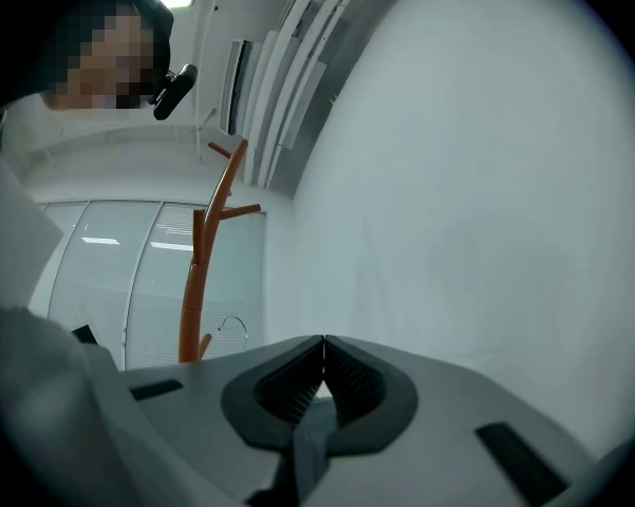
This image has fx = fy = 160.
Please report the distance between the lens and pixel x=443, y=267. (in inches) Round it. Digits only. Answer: 12
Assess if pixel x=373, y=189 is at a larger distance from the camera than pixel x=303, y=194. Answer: No
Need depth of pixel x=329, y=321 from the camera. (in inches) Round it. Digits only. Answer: 27
